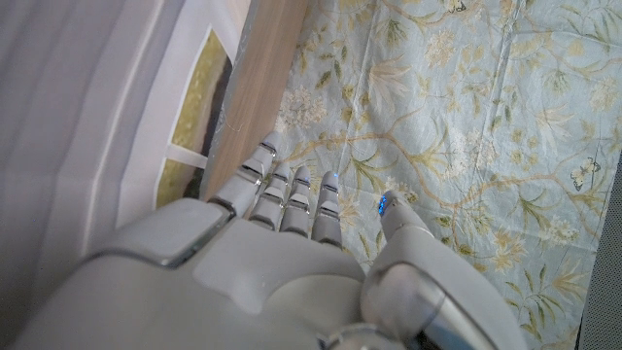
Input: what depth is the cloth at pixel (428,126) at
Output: Approx. 51.7 cm.
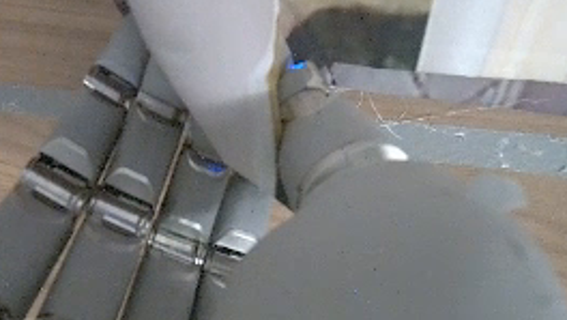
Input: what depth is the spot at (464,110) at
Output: Approx. 23.0 cm.
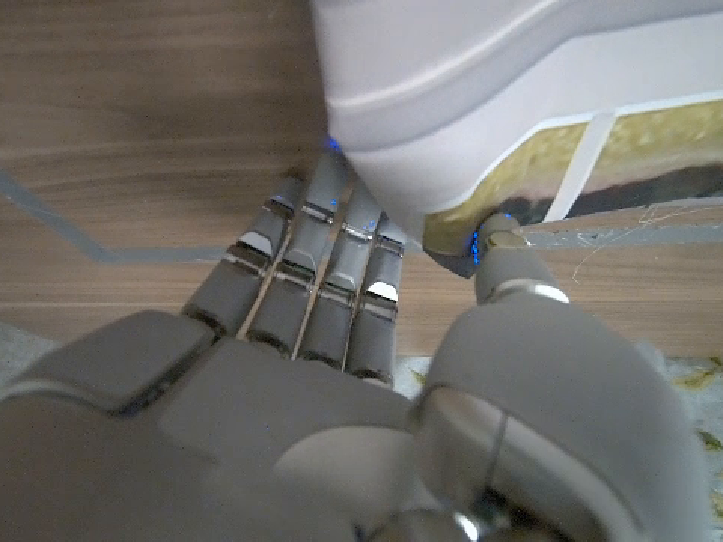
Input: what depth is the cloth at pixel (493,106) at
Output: Approx. 11.1 cm.
